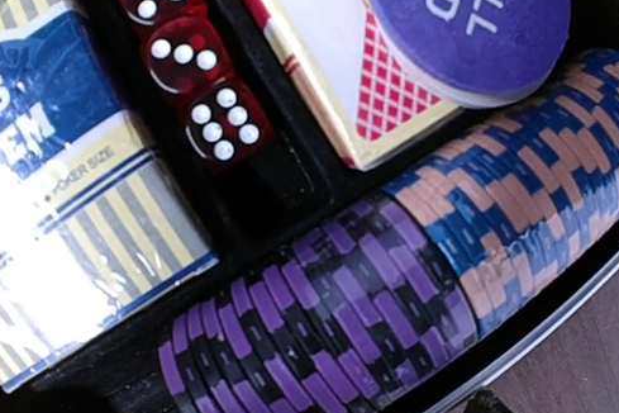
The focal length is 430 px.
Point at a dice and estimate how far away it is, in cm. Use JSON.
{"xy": [228, 128], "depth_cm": 8.2}
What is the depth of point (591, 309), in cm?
13.5
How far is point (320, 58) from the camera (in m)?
0.079
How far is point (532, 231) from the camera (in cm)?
7.3
